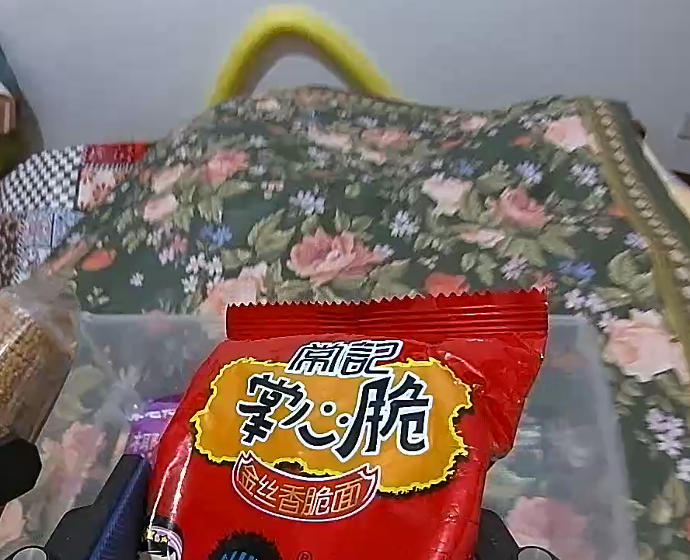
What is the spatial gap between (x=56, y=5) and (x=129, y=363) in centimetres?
142.0

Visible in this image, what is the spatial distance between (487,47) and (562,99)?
0.84 meters

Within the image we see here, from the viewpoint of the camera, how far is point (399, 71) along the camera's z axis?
1.26 metres

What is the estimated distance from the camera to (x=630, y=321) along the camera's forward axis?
0.27 metres

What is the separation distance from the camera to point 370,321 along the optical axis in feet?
0.41

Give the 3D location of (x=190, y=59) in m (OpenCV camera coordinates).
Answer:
(-0.418, -0.654, 1.240)

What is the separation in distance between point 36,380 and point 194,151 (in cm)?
38.4

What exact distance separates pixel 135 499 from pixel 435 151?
47.3 centimetres

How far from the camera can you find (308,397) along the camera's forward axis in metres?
0.10

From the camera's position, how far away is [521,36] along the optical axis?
1154 millimetres

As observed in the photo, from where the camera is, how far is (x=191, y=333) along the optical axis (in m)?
0.21

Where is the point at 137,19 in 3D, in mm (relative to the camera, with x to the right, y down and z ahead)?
(-552, -773, 1139)

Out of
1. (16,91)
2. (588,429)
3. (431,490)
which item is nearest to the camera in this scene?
(431,490)

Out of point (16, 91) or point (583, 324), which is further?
point (16, 91)

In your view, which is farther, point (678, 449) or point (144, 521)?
point (678, 449)

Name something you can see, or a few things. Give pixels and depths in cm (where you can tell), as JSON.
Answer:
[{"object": "red crispy-noodle packet", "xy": [339, 494], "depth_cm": 8.5}, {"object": "purple snack", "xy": [148, 428]}]

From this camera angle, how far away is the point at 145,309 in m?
0.31

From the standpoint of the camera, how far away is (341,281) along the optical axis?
0.985ft
